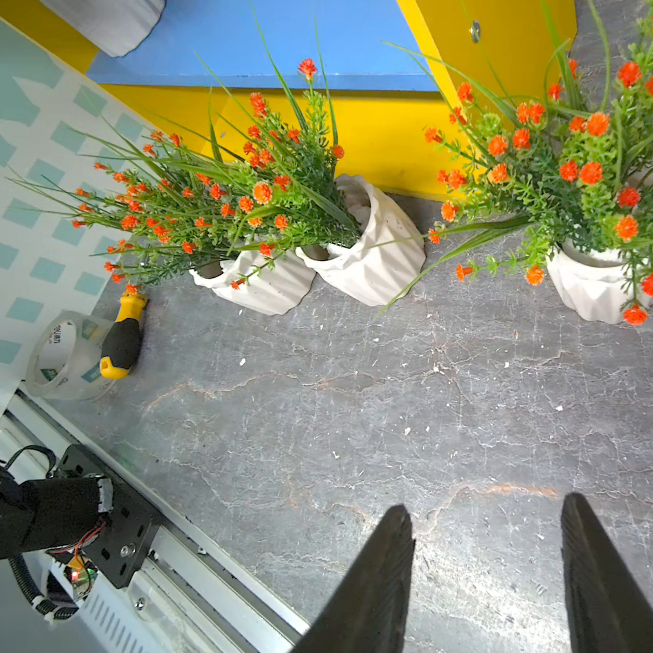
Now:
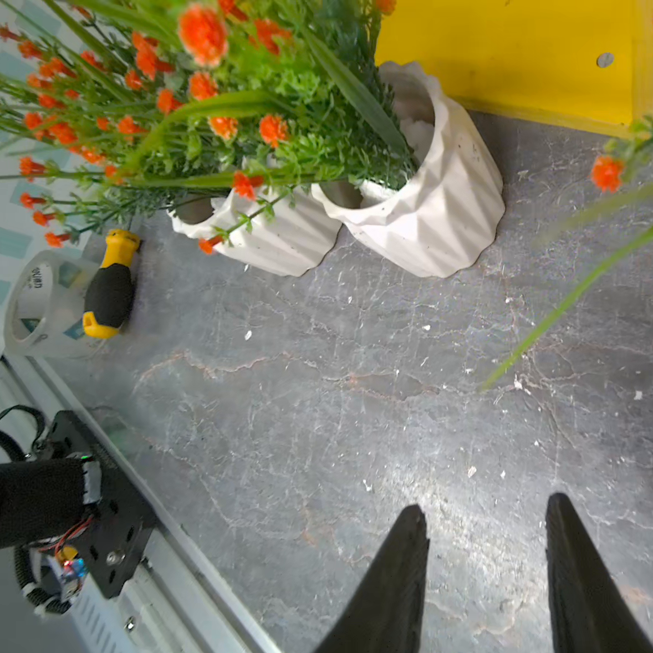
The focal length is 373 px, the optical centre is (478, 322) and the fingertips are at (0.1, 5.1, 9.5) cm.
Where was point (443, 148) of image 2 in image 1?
[375, 223]
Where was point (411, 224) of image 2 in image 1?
[359, 269]
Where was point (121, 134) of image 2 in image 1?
[193, 225]
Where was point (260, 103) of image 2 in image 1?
[274, 209]
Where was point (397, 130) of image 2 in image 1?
[347, 215]
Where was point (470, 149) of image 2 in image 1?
[395, 222]
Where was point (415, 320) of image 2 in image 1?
[368, 335]
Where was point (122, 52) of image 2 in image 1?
[184, 180]
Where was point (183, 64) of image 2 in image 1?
[234, 191]
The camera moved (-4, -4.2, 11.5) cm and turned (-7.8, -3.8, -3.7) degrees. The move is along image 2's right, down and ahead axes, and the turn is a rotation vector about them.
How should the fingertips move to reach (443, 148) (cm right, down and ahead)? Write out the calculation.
Match in image 1: (375, 223)
Lens distortion: small
Corrected for the turn = (375, 223) rotated by (7.8, 3.8, 3.7) degrees = (405, 162)
Parallax in x = 405 - 443 = -38 px
Pixels from centre = 405 - 478 = -73 px
Depth = (focal length · move right - pixels from centre · move ahead) / parallax = (373 · (-4) - (-73) · 11.5) / (-38) = (-1492 - (-839.5)) / (-38) = -652.5 / (-38) = 17.2 cm
Right of the camera ≈ -1.6 cm
Down from the camera ≈ -7.4 cm
Offset = (right, down, depth) - fingertips = (-1.6, -7.4, 17.2) - (0.1, 5.1, 9.5) = (-1.7, -12.5, 7.7) cm
Would closing now pinch that exact spot? no
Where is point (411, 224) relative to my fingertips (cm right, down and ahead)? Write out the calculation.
Match in image 1: (359, 269)
Lens distortion: small
Corrected for the turn = (359, 269) rotated by (7.8, 3.8, 3.7) degrees = (388, 210)
Parallax in x = 388 - 411 = -23 px
Pixels from centre = 388 - 478 = -90 px
Depth = (focal length · move right - pixels from centre · move ahead) / parallax = (373 · (-4) - (-90) · 11.5) / (-23) = (-1492 - (-1035)) / (-23) = -457 / (-23) = 19.9 cm
Right of the camera ≈ -3.6 cm
Down from the camera ≈ -4.9 cm
Offset = (right, down, depth) - fingertips = (-3.6, -4.9, 19.9) - (0.1, 5.1, 9.5) = (-3.7, -10.0, 10.4) cm
Would closing now pinch that exact spot? no
